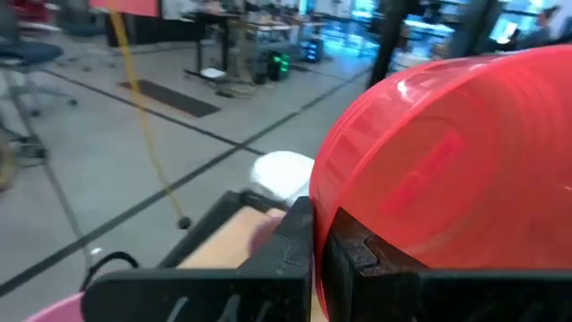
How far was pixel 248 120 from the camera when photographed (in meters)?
3.32

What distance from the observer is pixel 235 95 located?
3963 millimetres

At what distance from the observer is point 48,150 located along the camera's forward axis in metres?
2.26

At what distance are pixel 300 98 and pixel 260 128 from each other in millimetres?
1341

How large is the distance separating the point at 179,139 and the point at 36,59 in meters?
1.33

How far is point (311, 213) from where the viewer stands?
9.1 cm

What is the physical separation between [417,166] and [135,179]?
229.6 cm

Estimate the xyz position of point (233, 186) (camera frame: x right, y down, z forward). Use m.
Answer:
(-0.415, 0.173, 2.199)

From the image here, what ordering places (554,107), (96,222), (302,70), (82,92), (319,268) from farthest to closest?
(302,70)
(82,92)
(96,222)
(554,107)
(319,268)

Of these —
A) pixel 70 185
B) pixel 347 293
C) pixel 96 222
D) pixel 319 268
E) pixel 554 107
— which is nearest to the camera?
pixel 347 293

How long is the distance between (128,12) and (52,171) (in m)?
3.99

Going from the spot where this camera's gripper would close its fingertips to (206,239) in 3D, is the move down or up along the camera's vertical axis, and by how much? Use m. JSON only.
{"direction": "down", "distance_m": 0.238}

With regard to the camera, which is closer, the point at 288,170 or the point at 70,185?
the point at 288,170

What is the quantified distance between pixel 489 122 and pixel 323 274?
101 mm

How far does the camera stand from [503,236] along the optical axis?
137mm

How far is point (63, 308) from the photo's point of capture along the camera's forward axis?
0.18 meters

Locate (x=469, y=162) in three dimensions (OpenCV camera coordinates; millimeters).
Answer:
(87, -1, 137)

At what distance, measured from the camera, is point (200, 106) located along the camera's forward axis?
3.45 metres

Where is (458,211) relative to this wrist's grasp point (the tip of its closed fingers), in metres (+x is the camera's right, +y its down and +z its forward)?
(0.076, 0.005, 0.037)

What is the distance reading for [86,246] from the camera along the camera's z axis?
154.3 centimetres

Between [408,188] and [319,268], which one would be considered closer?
[319,268]

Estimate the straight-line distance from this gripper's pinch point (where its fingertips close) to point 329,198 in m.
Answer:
0.02

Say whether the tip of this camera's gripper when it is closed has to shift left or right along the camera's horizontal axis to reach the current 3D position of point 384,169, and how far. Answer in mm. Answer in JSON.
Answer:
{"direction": "right", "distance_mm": 35}

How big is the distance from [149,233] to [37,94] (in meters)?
2.46

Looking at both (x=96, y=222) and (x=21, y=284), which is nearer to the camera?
(x=21, y=284)

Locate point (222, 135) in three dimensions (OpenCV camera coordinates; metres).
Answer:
(-0.657, -0.283, 2.912)

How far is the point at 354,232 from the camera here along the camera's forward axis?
0.08 metres
